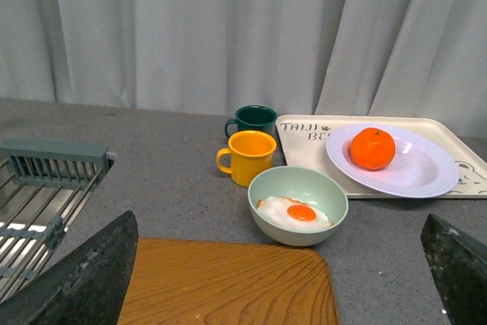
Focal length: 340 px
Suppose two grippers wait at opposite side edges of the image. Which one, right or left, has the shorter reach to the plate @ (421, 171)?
right
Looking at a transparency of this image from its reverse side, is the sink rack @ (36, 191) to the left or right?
right
